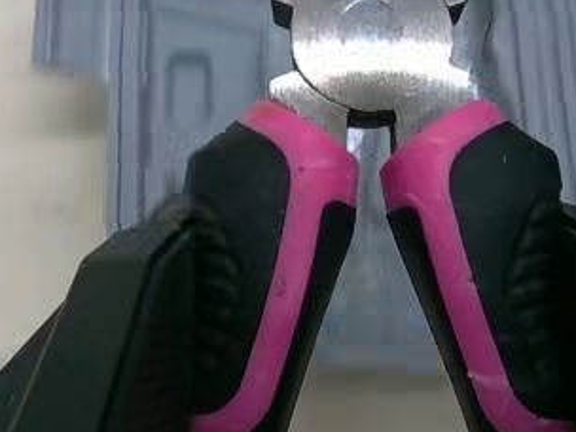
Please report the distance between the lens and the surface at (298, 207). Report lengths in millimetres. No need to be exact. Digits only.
88
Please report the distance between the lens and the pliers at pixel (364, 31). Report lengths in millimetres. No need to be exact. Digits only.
102
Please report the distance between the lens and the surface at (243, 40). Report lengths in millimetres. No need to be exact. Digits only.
228
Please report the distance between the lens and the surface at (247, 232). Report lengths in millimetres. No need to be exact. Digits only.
89
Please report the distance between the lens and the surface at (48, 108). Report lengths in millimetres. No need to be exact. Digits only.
243
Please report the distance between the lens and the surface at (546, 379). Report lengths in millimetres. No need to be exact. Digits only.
82
